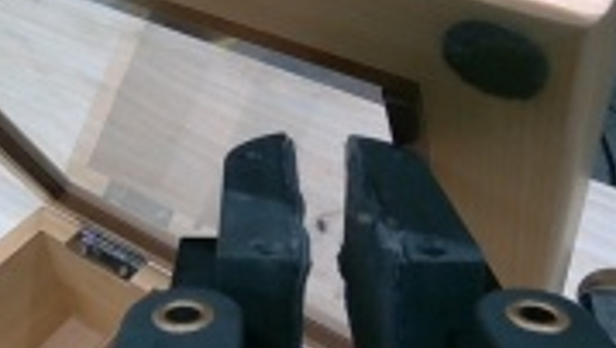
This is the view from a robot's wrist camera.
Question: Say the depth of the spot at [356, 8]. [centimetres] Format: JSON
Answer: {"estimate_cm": 8.3}

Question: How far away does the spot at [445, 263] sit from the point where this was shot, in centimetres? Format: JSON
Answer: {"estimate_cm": 7.6}

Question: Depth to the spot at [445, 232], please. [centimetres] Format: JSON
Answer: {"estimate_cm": 8.0}

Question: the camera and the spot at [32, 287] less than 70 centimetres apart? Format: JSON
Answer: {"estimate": true}

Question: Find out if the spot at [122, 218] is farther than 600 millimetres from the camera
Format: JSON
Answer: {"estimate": false}

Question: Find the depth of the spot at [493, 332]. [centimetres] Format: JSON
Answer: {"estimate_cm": 7.0}

